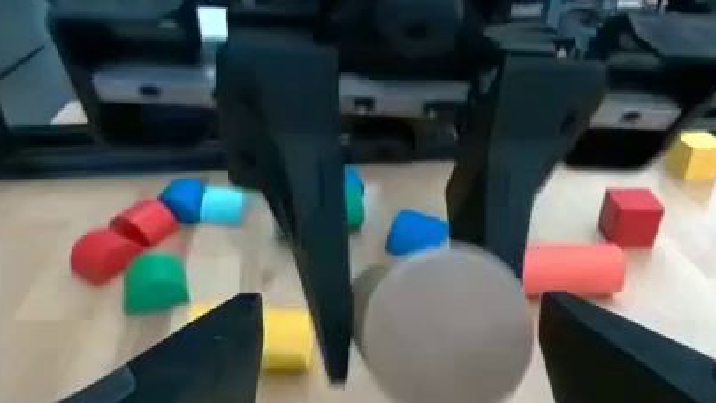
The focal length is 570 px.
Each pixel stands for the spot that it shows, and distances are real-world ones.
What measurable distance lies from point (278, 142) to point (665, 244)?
342 mm

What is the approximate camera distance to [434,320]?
0.101 metres

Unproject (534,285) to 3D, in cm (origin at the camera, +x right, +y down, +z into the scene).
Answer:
(10.1, 4.8, 33.0)

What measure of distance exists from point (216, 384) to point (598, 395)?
5.6cm

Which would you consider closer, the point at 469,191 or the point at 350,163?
the point at 469,191

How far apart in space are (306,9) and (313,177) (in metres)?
0.051

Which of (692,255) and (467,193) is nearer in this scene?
(467,193)

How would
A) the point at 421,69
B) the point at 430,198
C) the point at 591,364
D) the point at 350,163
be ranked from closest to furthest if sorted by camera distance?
the point at 591,364 < the point at 421,69 < the point at 430,198 < the point at 350,163

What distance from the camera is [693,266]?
0.369 metres

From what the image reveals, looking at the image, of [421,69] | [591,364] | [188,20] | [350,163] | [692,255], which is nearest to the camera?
[591,364]

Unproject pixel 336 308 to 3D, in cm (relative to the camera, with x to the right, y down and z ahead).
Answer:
(-0.5, 2.4, 12.6)

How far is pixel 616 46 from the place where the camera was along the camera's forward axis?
156mm

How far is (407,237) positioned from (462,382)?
27.3cm

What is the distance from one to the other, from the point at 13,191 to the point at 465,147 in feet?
1.388

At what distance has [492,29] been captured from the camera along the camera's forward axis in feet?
0.542

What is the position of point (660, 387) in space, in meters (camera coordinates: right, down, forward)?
(0.037, 0.023, 0.070)

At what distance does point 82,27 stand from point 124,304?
0.227 m

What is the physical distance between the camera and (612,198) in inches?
15.24

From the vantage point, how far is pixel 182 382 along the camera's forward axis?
70 mm

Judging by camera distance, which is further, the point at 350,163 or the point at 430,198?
the point at 350,163

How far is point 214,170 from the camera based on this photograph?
0.485 m

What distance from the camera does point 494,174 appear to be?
0.467 feet

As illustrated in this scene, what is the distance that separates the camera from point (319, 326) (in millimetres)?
128
